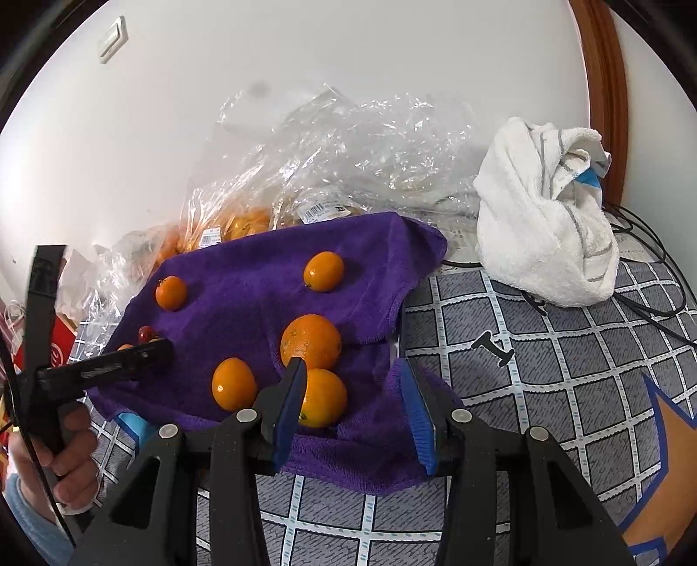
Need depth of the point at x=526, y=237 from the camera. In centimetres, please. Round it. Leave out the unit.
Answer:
15
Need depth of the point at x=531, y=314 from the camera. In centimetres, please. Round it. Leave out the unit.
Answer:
17
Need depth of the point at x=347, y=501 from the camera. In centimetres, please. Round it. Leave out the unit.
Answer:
11
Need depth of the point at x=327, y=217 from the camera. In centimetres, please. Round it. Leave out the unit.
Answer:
28
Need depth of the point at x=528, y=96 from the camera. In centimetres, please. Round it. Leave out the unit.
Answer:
25
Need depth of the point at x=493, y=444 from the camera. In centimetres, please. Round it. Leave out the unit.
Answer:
6
